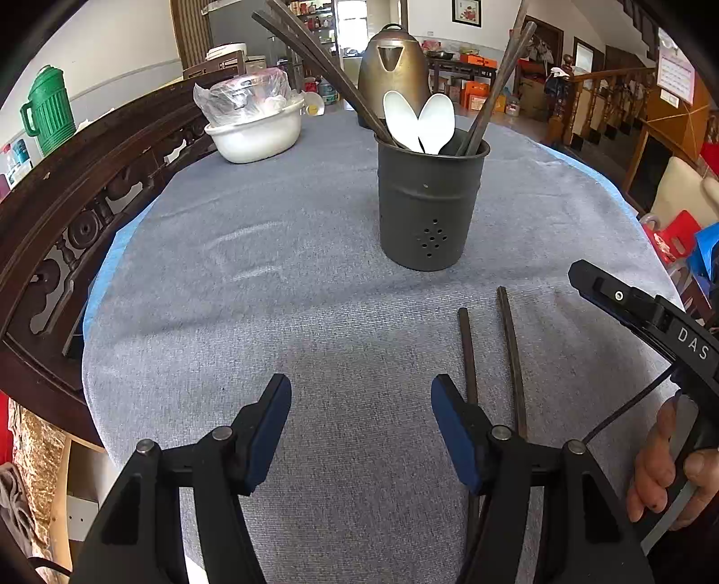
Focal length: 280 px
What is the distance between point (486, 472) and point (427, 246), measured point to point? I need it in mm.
163

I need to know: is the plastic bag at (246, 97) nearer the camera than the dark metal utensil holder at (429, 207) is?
No.

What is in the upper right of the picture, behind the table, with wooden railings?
A staircase

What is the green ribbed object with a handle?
A green jug

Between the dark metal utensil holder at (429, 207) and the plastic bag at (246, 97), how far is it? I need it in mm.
360

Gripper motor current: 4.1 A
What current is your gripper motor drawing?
My gripper motor is drawing 4.1 A.

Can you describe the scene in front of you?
I'm facing a table covered with a grey cloth, with a dark container of chopsticks and white spoons standing on it and two more chopsticks lying in front. A white bowl and a metallic kettle are toward the back, and a hand holds a black device on the right. Behind the table is a cluttered room with a wooden staircase.

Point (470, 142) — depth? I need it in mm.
163

